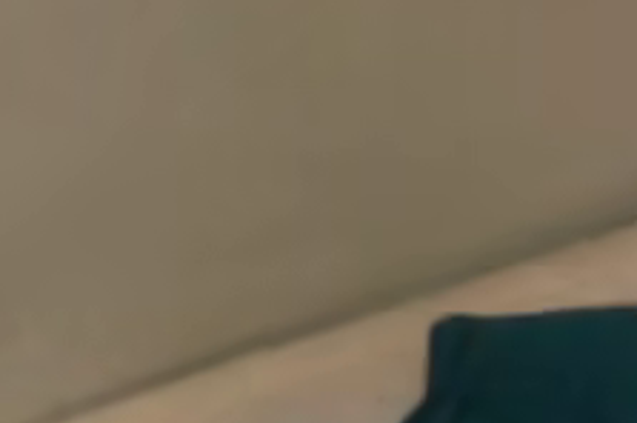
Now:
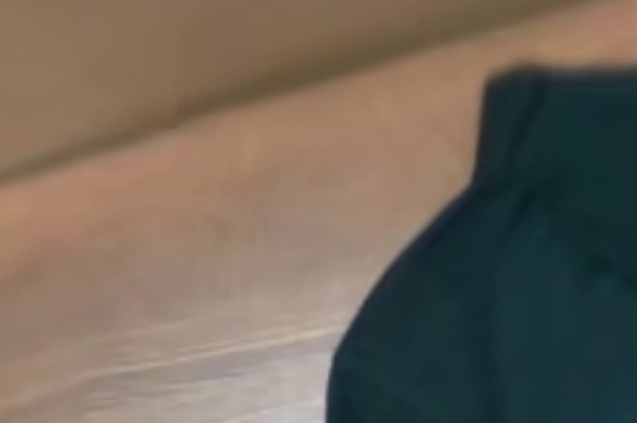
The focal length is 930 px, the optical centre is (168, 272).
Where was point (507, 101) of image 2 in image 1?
[445, 339]
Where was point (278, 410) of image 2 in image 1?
out of view
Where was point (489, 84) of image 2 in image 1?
[433, 328]
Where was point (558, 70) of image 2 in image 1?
[480, 316]
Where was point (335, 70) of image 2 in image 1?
[320, 325]
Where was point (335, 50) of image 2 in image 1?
[319, 310]
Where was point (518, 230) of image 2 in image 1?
out of view
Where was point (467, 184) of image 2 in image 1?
[422, 398]
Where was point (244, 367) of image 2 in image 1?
out of view
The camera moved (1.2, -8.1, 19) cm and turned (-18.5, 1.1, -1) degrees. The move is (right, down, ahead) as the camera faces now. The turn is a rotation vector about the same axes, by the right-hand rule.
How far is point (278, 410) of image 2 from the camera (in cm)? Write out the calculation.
Match in image 1: out of view, so can't triangulate
Depth ≈ 49.7 cm
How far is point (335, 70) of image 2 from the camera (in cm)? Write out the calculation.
Match in image 1: (320, 325)
Lens distortion: small
Corrected for the turn = (320, 325) rotated by (18.5, -1.1, 1) degrees = (308, 22)
Shift in y = 22 - 70 = -48 px
Pixels from centre = 22 - 272 = -250 px
Depth = (focal length × move down - pixels from centre × move ahead) / shift = (930 × (-8.1) - (-250) × 19) / (-48) = (-7533 - (-4750)) / (-48) = -2783 / (-48) = 58.0 cm
